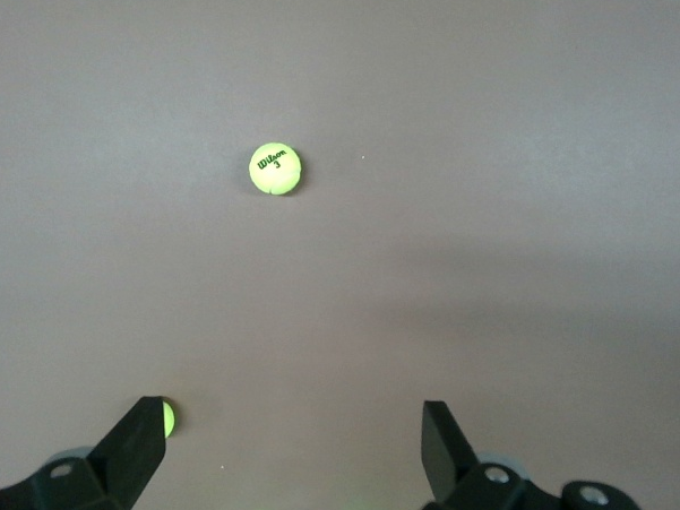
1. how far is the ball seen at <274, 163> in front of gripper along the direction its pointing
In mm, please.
421 mm
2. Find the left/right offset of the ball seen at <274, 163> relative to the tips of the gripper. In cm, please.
left: 5.2 cm
